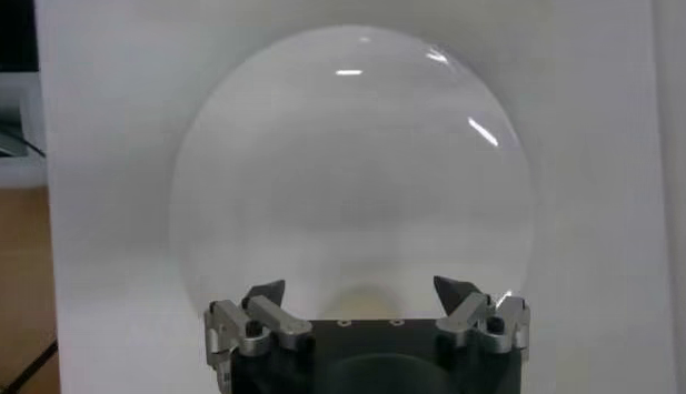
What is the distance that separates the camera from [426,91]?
33.1cm

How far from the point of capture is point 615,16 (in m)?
0.380

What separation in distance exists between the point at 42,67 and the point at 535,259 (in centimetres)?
46.6

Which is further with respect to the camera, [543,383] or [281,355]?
[543,383]

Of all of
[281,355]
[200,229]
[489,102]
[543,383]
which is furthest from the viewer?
[543,383]

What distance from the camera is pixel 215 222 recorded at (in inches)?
11.88

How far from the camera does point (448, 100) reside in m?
0.333

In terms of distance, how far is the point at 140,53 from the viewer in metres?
0.304

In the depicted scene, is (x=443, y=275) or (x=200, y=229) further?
(x=443, y=275)

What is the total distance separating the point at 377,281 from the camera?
12.97 inches

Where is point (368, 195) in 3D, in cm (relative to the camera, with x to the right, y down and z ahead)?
(2.3, -0.1, 32.9)

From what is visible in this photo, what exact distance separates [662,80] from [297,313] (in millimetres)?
448

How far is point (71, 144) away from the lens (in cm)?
29.4

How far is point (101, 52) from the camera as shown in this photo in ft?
0.983

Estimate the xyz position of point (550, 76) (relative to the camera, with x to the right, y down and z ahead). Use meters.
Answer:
(0.209, -0.122, 0.366)

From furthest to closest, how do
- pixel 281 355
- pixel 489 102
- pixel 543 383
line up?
pixel 543 383 → pixel 489 102 → pixel 281 355

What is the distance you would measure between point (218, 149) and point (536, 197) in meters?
0.302

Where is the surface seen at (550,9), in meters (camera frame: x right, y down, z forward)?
(0.210, -0.189, 0.368)

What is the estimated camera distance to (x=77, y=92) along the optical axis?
29.6cm

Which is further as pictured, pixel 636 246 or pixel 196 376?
pixel 636 246

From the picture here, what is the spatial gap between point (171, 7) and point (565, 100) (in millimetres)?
380

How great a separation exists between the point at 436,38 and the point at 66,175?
1.123 ft

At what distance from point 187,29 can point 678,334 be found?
1.918 feet
